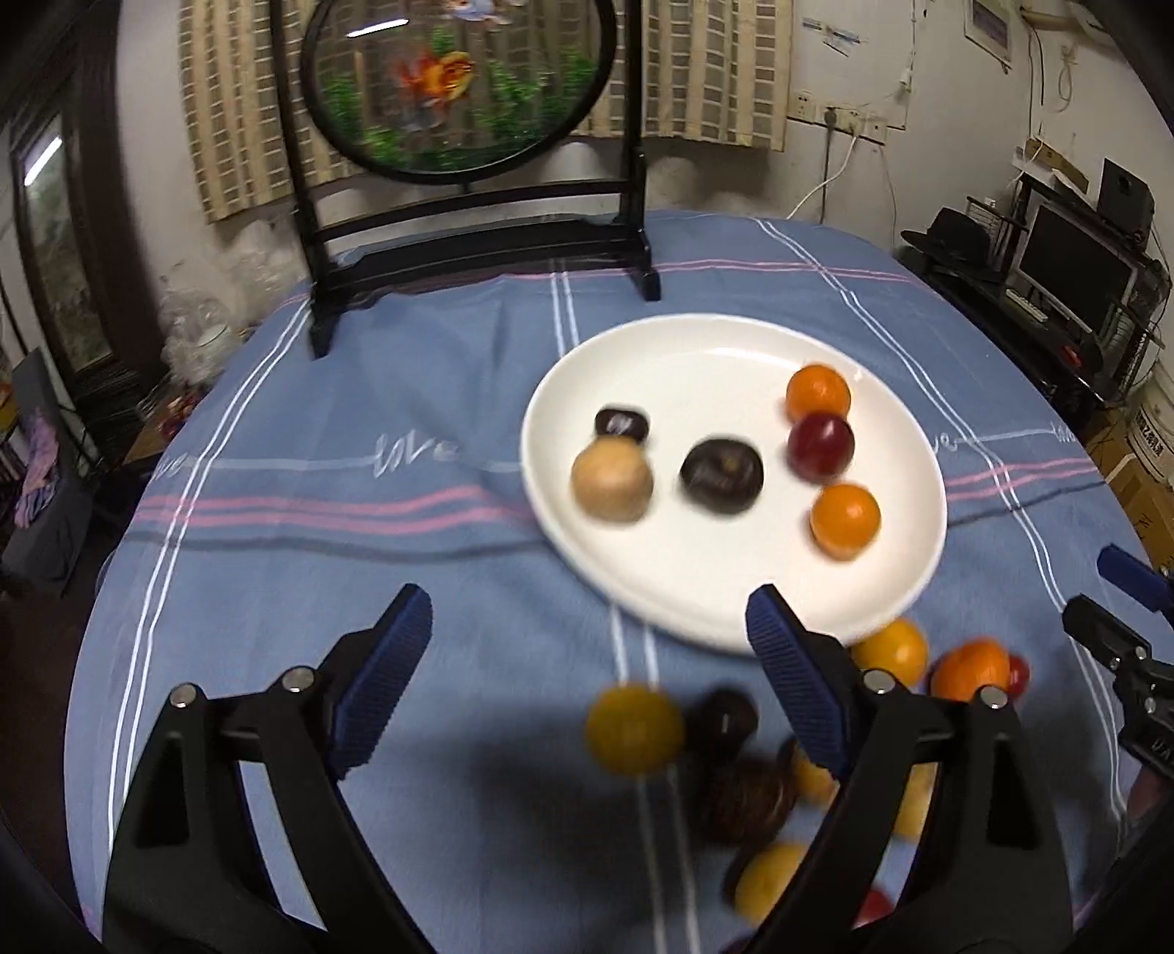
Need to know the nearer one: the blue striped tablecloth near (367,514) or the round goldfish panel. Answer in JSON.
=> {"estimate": "blue striped tablecloth"}
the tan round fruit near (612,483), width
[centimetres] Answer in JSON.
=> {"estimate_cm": 4.2}
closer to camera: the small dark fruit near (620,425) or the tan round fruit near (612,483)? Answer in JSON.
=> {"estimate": "tan round fruit"}
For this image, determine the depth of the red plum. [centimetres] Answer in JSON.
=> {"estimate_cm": 22.8}
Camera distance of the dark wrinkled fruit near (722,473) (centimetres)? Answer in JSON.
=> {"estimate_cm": 22.7}
